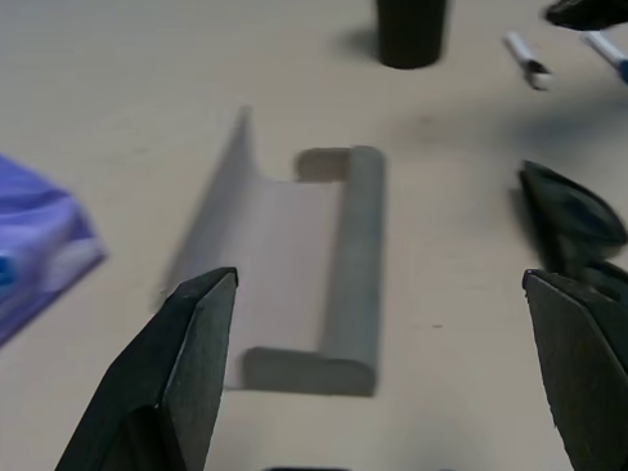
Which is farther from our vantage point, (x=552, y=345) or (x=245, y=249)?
(x=245, y=249)

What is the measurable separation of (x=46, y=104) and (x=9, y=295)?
27.8cm

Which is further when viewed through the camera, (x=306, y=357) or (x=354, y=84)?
(x=354, y=84)

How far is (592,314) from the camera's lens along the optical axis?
0.088 metres

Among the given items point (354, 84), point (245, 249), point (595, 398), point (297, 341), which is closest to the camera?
point (595, 398)

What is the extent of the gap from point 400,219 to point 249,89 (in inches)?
8.42

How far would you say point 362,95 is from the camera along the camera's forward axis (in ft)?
1.310

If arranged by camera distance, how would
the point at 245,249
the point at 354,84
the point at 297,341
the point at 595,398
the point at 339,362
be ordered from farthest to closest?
the point at 354,84, the point at 245,249, the point at 297,341, the point at 339,362, the point at 595,398

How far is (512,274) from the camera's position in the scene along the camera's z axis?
0.240 m

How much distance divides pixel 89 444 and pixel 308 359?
12.7 centimetres

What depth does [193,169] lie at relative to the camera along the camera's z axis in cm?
34.4

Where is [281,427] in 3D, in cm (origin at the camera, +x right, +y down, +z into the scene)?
(-1.2, 7.4, 19.6)

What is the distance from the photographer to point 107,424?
0.073 meters

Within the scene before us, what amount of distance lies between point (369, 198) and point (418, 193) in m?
0.050

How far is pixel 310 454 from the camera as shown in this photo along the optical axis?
0.609 ft

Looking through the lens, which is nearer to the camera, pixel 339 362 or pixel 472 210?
pixel 339 362

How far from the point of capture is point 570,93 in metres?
0.367

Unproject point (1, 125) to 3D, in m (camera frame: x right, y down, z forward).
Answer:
(-0.261, -0.092, 0.429)

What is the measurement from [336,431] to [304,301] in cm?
6.6

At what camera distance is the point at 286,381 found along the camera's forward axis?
202 mm

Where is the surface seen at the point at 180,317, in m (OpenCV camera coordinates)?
(-0.025, 0.015, 0.095)

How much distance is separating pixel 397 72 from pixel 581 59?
0.152 metres

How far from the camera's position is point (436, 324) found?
8.78 inches
